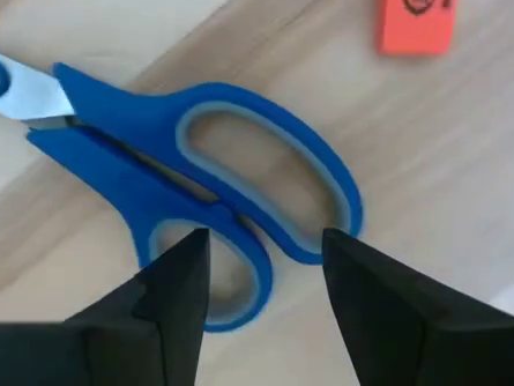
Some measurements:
Query: Which half of the frame is the better place to drop a tool that must not touch the orange eraser at (409, 28), left or right?
Result: left
Query: From the camera's view, would pushing the orange eraser at (409, 28) on its left side make it slide toward the blue-handled scissors at (142, 120)?
Result: no
Query: Moving your eyes upward from the bottom of the picture, which do you hit first: the blue-handled scissors at (142, 120) or the orange eraser at (409, 28)?
Result: the blue-handled scissors
